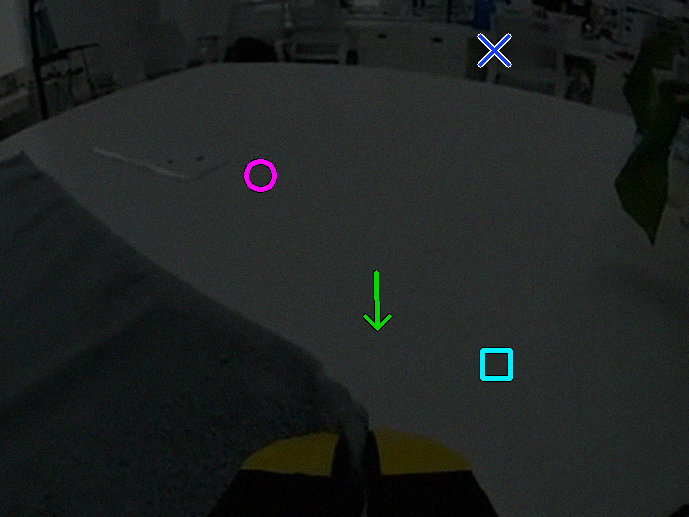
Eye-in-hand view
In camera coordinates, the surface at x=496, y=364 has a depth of 0.18 metres.
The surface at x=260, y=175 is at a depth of 0.37 metres.
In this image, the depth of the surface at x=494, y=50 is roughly 2.07 metres.
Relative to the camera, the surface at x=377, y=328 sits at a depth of 0.21 metres.
